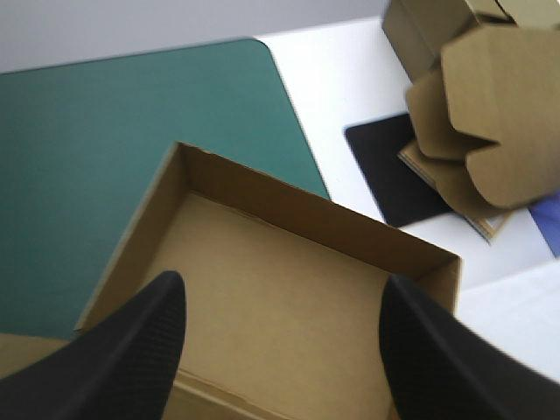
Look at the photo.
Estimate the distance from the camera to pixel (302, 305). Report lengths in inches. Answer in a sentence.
I'd say 17.5in.
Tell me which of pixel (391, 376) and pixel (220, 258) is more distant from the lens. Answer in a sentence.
Pixel (220, 258), it's more distant.
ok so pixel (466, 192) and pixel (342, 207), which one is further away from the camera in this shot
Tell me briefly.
Pixel (466, 192), by depth.
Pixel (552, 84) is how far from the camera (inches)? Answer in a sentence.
I'd estimate 17.0in.
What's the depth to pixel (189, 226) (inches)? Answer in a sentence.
The depth is 18.3in.
